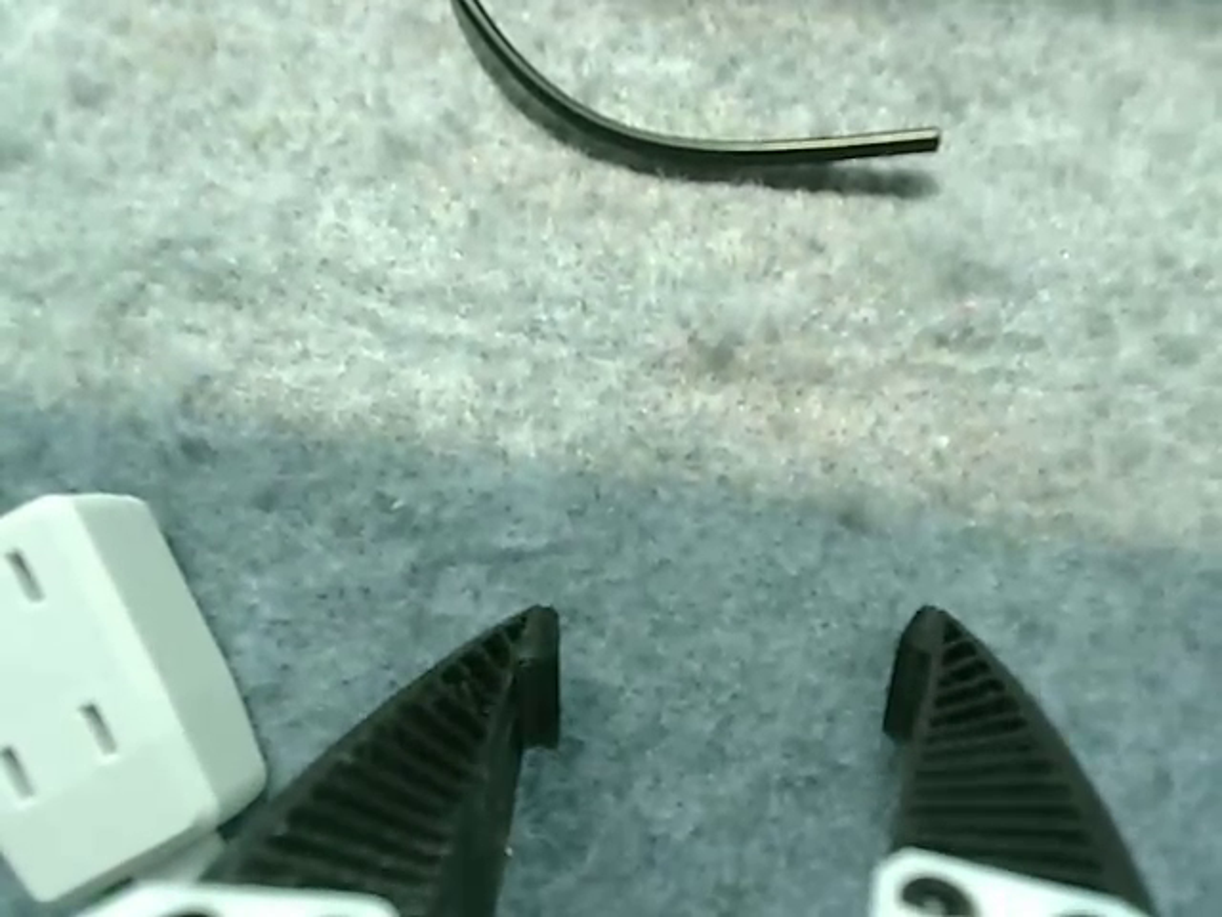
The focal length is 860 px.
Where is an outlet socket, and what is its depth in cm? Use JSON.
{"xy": [96, 679], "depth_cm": 11.4}
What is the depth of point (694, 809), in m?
0.123
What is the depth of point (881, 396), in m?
0.134
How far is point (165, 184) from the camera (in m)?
0.146
